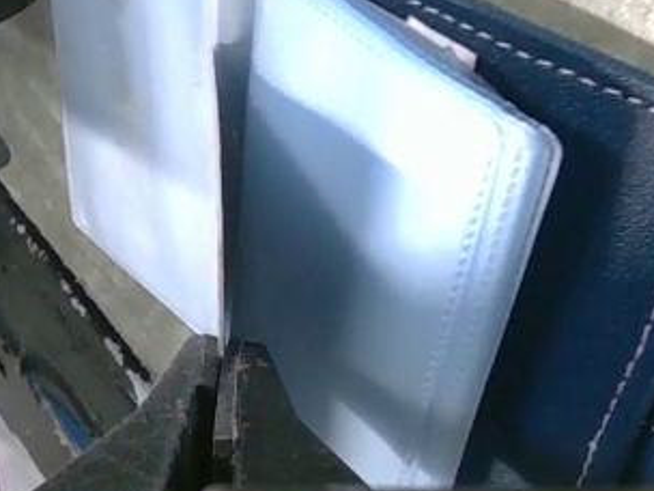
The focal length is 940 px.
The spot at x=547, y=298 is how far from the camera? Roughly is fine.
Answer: It's about 13 centimetres away.
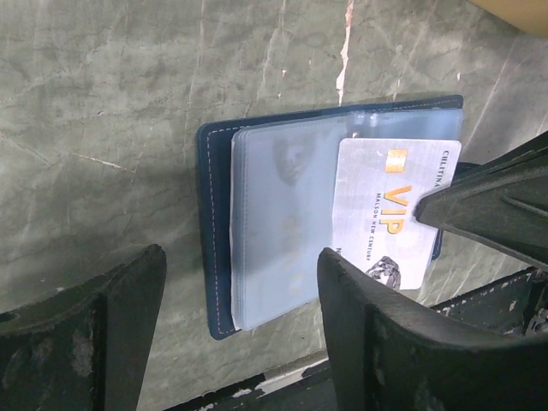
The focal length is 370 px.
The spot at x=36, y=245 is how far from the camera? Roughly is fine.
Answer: It's about 12 centimetres away.
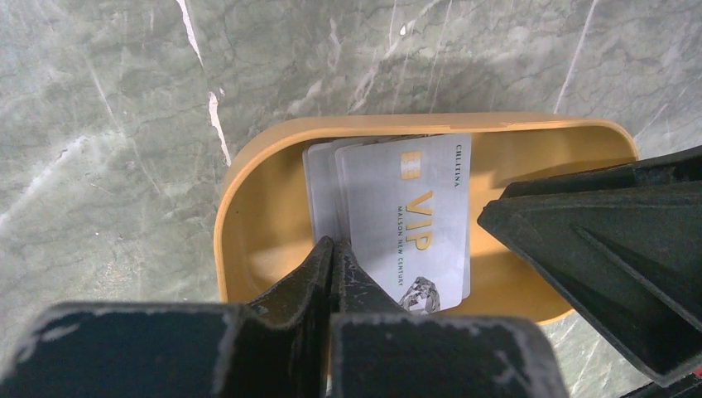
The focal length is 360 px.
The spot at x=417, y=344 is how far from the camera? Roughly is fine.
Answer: It's about 3 centimetres away.
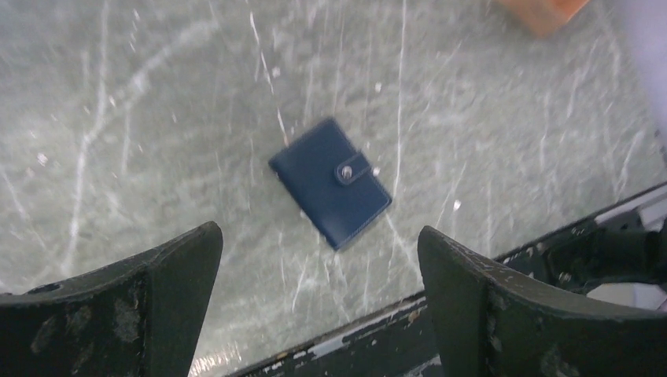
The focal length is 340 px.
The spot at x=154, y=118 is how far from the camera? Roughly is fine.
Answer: It's about 29 centimetres away.
